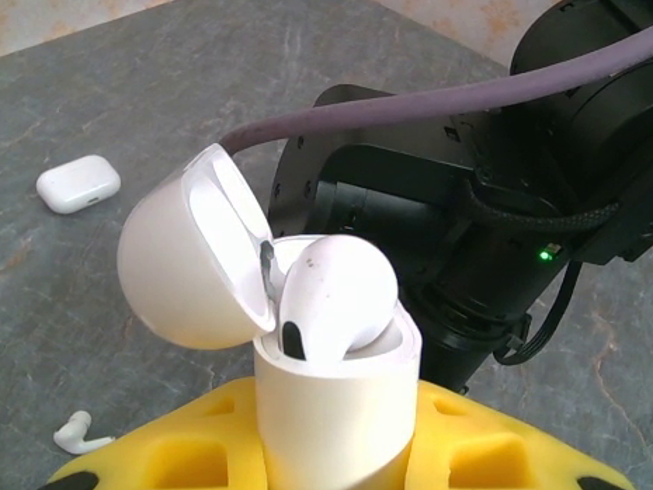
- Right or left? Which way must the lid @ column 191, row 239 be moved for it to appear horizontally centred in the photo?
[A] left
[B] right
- B
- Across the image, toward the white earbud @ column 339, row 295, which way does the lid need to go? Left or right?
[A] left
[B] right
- B
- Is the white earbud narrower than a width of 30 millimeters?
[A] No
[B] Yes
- B
